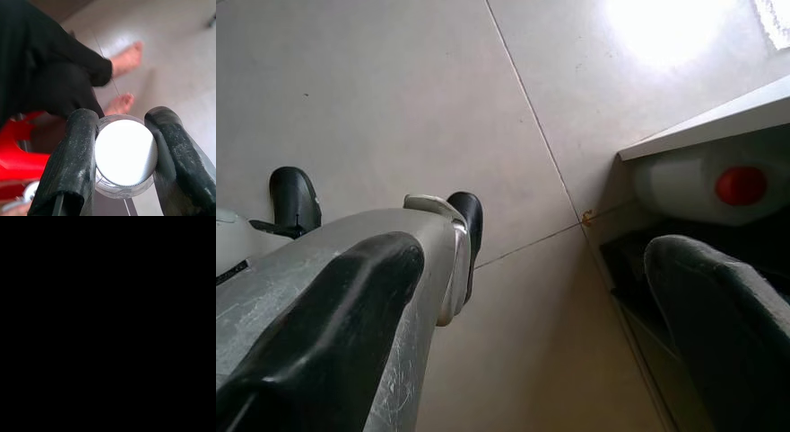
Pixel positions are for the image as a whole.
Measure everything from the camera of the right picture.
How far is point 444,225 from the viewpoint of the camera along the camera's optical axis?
0.235 meters

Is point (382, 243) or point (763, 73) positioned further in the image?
point (763, 73)

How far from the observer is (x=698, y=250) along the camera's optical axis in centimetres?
8.5

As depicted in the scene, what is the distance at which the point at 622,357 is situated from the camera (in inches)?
27.02

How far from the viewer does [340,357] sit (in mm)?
60

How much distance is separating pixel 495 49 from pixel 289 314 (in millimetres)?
640

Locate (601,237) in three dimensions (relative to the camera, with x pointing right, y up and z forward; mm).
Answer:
(179, -43, 658)

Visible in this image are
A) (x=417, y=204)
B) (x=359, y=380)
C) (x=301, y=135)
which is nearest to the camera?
(x=359, y=380)

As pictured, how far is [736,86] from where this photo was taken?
2.107ft

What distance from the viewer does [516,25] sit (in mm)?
625

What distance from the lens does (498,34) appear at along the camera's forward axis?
62.6cm

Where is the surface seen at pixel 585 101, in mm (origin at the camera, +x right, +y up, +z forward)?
(146, 196, 638)

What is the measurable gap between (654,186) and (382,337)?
544 mm

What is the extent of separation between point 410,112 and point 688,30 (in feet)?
1.665

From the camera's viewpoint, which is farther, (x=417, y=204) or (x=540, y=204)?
(x=540, y=204)

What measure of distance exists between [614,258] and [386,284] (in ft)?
1.929

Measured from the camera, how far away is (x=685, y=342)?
0.085 metres

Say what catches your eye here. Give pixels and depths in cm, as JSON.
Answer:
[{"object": "red cap", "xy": [742, 186], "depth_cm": 41.8}]
